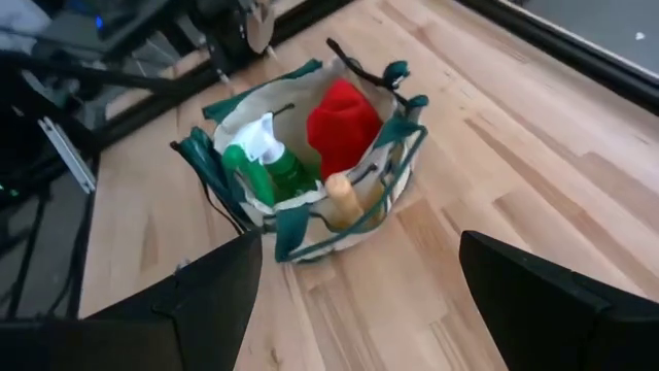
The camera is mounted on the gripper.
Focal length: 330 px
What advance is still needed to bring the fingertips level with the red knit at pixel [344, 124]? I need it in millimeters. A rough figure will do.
Around 171 millimetres
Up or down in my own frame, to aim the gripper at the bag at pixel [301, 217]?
Down
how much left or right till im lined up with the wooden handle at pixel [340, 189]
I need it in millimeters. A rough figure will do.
8 millimetres left
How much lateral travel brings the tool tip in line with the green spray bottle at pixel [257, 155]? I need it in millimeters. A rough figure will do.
78 millimetres left
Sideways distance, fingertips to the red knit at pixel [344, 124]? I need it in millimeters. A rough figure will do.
5 millimetres left
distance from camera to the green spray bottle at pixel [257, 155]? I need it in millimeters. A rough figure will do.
Around 283 millimetres
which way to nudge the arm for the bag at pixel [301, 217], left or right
Left
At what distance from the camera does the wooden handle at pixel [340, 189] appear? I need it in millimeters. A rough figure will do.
Around 206 millimetres
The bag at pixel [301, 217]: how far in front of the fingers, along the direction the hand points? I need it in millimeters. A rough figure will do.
Around 141 millimetres
